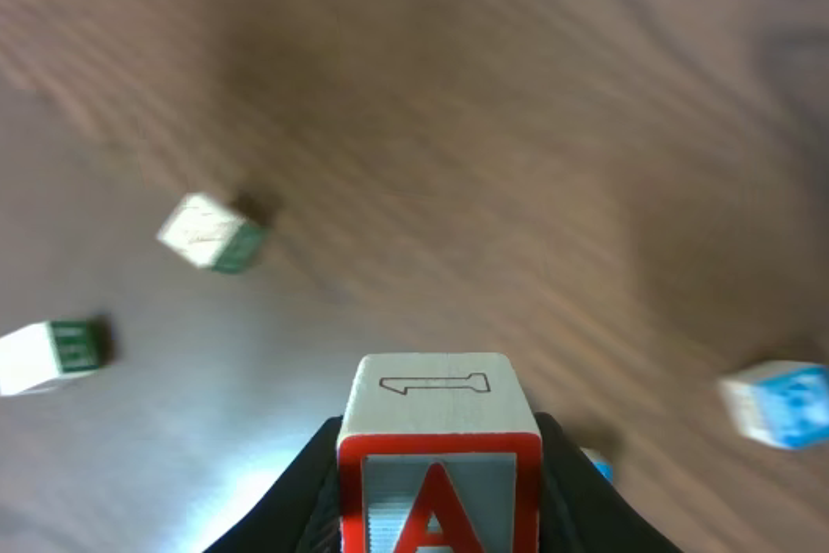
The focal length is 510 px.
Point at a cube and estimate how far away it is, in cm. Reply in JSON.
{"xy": [46, 354], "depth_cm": 25.7}
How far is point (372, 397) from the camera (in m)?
0.084
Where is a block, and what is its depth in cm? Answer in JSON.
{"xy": [439, 442], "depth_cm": 7.3}
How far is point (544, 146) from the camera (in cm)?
27.7
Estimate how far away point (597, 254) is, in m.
0.266
